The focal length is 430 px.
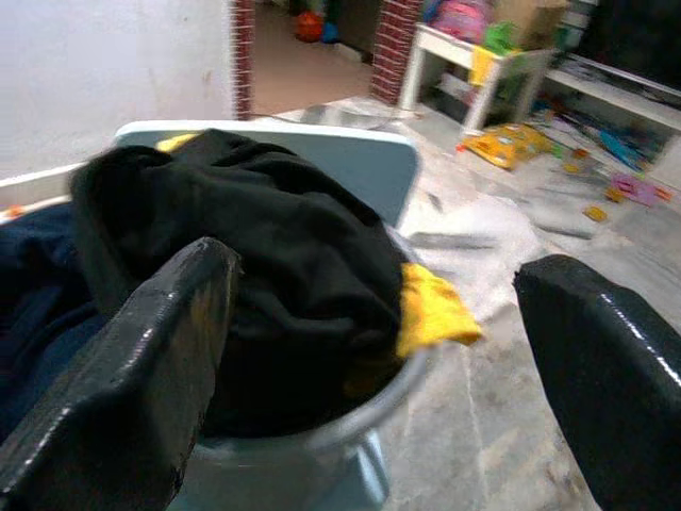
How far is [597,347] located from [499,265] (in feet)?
4.224

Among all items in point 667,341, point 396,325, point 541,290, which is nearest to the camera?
point 667,341

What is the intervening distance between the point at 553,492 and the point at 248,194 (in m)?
0.899

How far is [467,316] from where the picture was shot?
378mm

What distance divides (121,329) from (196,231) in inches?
6.54

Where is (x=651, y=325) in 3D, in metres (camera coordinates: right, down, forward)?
(0.048, 0.011, 0.066)

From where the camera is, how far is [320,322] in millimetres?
265

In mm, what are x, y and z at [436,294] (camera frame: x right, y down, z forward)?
(85, 37, 378)

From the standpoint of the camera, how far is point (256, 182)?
0.283 m

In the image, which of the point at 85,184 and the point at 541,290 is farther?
the point at 85,184

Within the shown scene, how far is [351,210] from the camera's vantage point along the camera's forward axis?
34.8cm

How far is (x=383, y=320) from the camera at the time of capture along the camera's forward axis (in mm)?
309

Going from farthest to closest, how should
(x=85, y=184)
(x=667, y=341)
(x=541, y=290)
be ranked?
(x=85, y=184) > (x=541, y=290) > (x=667, y=341)

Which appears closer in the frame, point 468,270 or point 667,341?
point 667,341

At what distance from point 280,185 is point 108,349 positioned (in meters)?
0.250

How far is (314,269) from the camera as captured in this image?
27.4 cm

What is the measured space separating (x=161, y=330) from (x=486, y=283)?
124.5 centimetres

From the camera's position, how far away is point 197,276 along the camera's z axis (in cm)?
7.9

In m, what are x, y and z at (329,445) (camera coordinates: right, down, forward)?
(-0.007, 0.128, 0.286)

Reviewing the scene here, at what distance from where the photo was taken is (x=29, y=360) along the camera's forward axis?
26.4cm

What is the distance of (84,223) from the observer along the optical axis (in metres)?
0.204

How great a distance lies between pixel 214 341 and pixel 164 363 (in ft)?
0.075

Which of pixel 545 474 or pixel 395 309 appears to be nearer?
pixel 395 309
